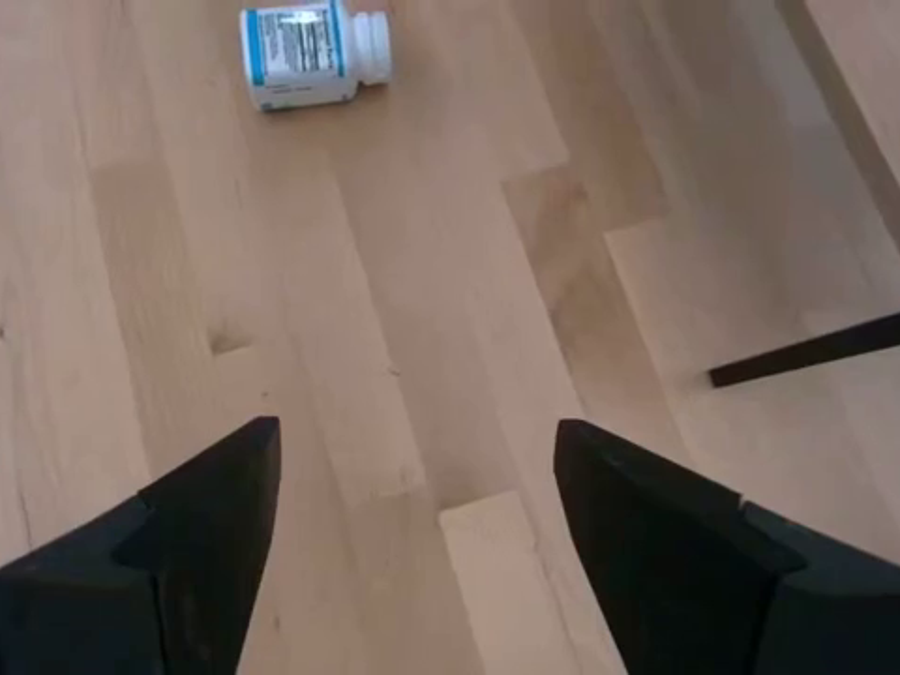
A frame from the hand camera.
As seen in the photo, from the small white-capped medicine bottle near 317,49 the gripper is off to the right.
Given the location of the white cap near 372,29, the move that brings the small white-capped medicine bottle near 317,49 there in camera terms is 3.0 centimeters right, 1.4 centimeters up and 0.5 centimeters forward.
